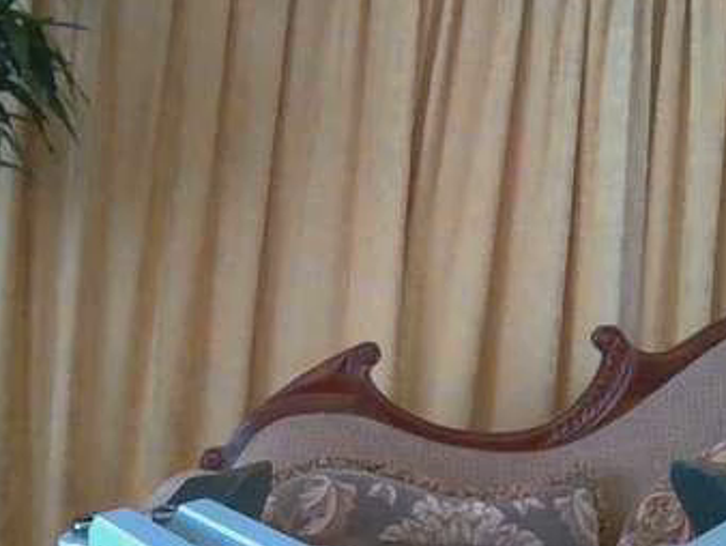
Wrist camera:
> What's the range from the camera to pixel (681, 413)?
~6.1 feet
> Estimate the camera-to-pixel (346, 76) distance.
~8.1 feet
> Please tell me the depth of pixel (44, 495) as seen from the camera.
~7.9 feet
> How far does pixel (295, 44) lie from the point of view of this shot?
~8.1 feet
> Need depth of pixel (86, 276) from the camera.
~8.0 feet
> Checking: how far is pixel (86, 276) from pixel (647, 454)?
~5.2 feet
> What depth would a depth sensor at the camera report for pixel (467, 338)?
~8.0 feet
